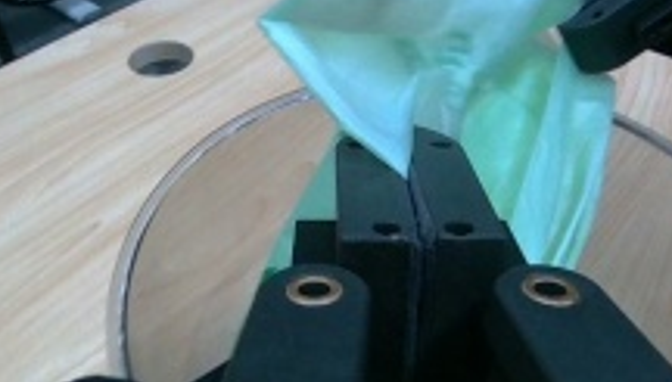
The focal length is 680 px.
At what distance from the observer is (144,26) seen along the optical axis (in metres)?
0.548

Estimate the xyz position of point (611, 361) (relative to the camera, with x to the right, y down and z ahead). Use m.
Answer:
(0.025, 0.015, 0.062)

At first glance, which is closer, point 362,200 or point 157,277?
point 362,200

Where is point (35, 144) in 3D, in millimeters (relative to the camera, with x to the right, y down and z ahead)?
(-196, -31, 438)

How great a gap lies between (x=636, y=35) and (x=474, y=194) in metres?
0.147

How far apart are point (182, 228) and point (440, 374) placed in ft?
0.367

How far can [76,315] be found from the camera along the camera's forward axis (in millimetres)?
342

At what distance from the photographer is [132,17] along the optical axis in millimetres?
559

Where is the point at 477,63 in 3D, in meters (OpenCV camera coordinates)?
(0.029, -0.027, 0.140)

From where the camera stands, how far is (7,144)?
17.23 inches

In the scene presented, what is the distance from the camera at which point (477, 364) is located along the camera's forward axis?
0.084 meters

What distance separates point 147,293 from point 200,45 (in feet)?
1.297

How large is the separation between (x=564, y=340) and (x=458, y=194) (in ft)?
0.097

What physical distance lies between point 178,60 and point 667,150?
0.393m

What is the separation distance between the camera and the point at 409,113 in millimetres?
120

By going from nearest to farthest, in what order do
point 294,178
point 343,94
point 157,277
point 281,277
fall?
point 281,277 < point 343,94 < point 157,277 < point 294,178

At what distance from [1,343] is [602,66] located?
296 millimetres

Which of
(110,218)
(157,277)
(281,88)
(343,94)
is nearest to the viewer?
(343,94)

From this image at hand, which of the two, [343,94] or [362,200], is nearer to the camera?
[362,200]

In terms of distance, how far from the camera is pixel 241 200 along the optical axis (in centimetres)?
19.8

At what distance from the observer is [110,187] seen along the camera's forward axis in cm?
41.0

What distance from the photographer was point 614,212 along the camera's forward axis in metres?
0.197

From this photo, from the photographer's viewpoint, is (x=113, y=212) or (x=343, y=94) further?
(x=113, y=212)
